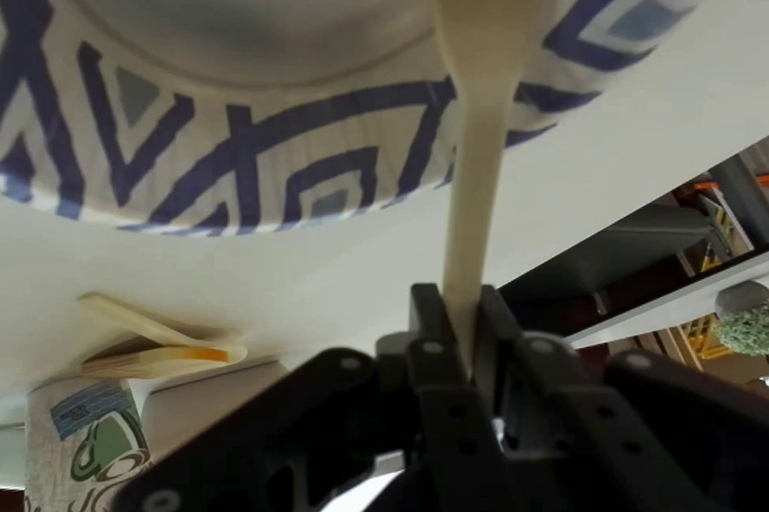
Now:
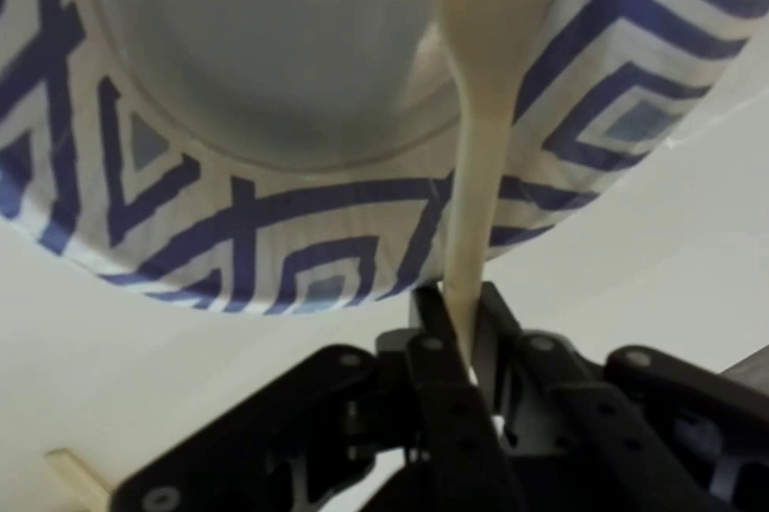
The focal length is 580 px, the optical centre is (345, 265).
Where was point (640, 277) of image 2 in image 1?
[680, 57]
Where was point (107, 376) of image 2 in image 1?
[107, 235]
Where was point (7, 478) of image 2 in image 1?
[52, 319]
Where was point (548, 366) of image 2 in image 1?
on the gripper
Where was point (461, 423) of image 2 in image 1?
on the gripper
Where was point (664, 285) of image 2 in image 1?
[710, 61]
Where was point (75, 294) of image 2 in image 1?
hidden
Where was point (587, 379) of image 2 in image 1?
on the gripper
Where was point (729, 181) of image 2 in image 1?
out of view
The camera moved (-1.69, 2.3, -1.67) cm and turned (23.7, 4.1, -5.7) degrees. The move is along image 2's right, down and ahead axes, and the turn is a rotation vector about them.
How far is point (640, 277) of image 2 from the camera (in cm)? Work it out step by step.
Same point in image 1: (680, 57)
Lens distortion: small
With the camera's turn undone = (680, 57) rotated by (-23.7, -4.1, 5.7) degrees = (619, 337)
Shift in y = 337 - 277 = 60 px
Pixels from centre = 337 - 265 = 72 px
Depth = (focal length × move down - pixels from centre × move ahead) / shift = (580 × 2.3 - 72 × (-1.67)) / 60 = (1334 - (-120.24)) / 60 = 1454.24 / 60 = 24.2 cm
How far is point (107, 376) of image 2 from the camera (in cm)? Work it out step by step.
Same point in image 1: (107, 235)
Lens distortion: small
With the camera's turn undone = (107, 235) rotated by (-23.7, -4.1, 5.7) degrees = (32, 458)
Shift in y = 458 - 376 = 82 px
Pixels from centre = 458 - 265 = 193 px
Depth = (focal length × move down - pixels from centre × move ahead) / shift = (580 × 2.3 - 193 × (-1.67)) / 82 = (1334 - (-322.31)) / 82 = 1656.31 / 82 = 20.2 cm
